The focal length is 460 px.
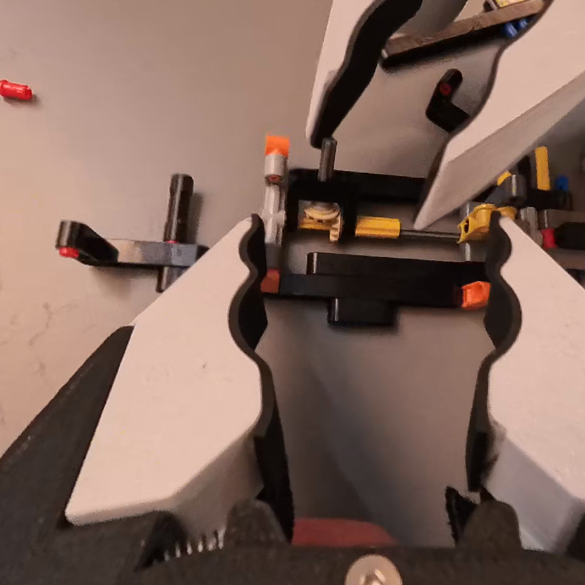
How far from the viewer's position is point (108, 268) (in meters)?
0.17

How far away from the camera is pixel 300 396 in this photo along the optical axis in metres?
0.16

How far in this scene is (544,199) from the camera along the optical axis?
0.16m

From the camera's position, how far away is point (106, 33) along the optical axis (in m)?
0.20

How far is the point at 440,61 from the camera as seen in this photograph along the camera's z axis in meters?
0.20

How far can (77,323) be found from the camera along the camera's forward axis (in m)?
0.16

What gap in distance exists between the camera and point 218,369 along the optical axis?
3.34 inches

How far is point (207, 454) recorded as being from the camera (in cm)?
7.1

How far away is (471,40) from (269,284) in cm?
15.1

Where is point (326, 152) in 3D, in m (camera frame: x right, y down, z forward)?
(0.012, -0.046, 0.148)

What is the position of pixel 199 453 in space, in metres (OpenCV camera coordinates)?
(-0.012, 0.023, 0.072)

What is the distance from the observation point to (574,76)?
0.300 feet

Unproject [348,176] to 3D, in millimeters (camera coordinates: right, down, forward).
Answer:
(21, -42, 165)
